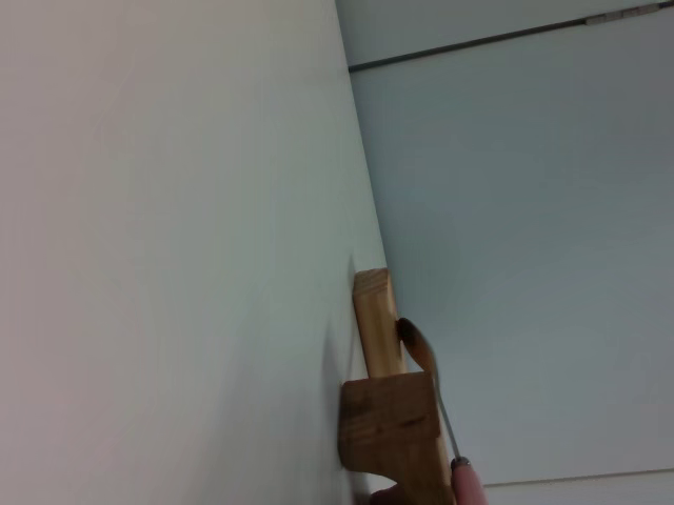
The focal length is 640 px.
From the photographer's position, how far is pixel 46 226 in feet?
0.210

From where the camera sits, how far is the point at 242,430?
0.107 m

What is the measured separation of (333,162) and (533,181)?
0.787 feet

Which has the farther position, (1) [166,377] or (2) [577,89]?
(2) [577,89]

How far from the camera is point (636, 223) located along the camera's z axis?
1.559 ft

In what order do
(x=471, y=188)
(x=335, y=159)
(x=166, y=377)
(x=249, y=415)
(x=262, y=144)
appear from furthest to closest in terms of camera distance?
(x=471, y=188), (x=335, y=159), (x=262, y=144), (x=249, y=415), (x=166, y=377)

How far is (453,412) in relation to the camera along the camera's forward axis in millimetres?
565

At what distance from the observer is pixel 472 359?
0.539 m

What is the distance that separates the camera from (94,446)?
6.6 centimetres

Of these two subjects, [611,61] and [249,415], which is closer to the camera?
[249,415]

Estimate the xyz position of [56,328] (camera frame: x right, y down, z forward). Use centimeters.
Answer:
(-2.6, 0.7, 6.3)

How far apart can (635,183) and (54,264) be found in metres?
0.471

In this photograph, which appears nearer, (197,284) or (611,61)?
(197,284)

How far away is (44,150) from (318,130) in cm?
19.2

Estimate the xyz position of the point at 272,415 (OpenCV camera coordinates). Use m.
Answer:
(-0.011, 0.031, 0.125)

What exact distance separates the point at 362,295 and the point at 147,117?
180 millimetres

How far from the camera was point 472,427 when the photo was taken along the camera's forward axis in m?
0.570

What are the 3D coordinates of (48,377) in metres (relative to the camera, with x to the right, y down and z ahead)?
(-0.026, 0.011, 0.060)

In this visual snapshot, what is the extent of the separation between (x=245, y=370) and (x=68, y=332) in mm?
52

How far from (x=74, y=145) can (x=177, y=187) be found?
0.026 meters

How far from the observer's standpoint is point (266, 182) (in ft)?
0.504

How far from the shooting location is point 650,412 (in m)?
0.545

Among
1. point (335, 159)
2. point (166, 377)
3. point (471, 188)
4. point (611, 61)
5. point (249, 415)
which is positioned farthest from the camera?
point (471, 188)
